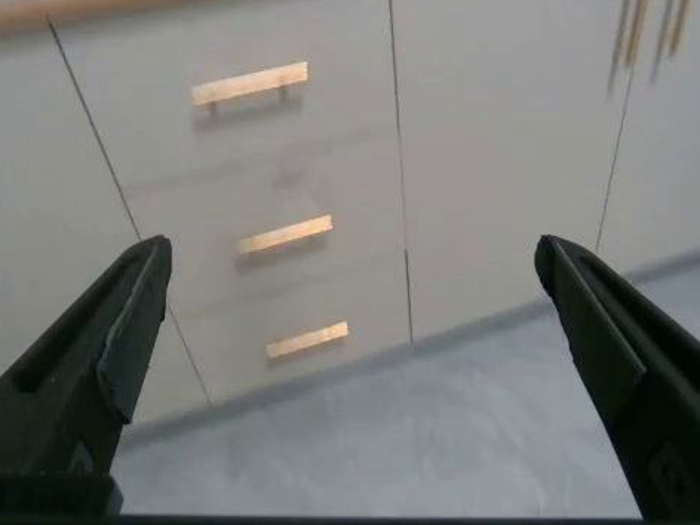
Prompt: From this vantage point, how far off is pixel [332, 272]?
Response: ~88.3 cm.

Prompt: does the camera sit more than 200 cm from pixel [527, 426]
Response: Nope.

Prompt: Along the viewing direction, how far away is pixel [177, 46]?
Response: ~59.5 cm.

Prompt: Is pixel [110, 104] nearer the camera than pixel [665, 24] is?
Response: Yep.

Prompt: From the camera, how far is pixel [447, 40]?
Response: ~73.1 cm.

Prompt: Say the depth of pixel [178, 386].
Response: ~91.6 cm.

